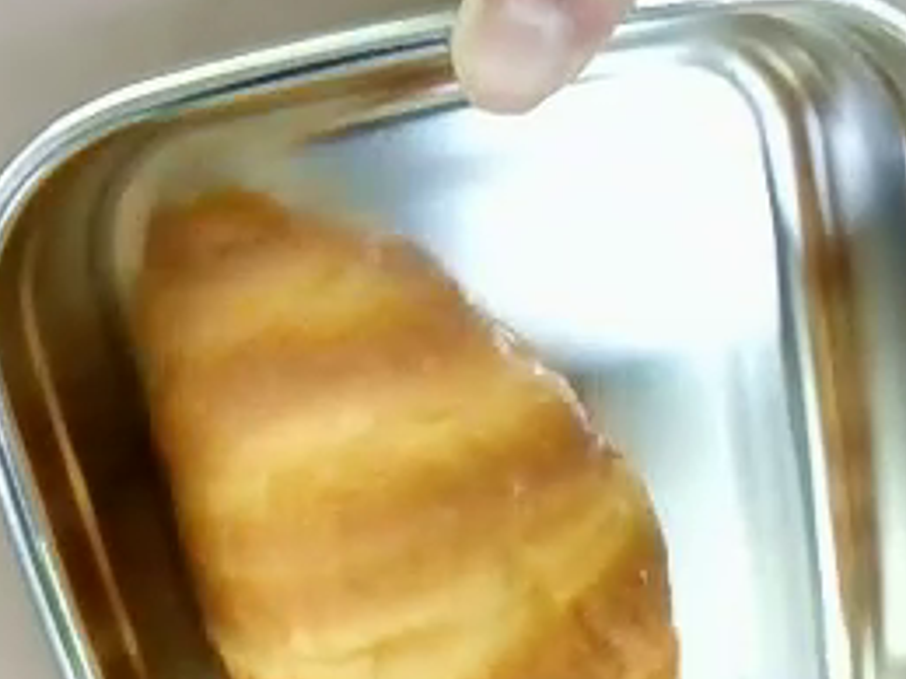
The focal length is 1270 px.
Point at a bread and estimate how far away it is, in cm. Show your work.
Pixel: (425, 554)
Opposite edges: (210, 635), (650, 507)
Size in pixels = √((650 - 210)² + (635 - 507)²) = 458 px
True size ≈ 6.5 cm
Depth = focal length × true size / size in pixels = 1270 × 6.5 / 458 = 18.0 cm
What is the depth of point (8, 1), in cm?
17.8
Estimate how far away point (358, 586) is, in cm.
16.4
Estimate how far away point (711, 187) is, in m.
0.194
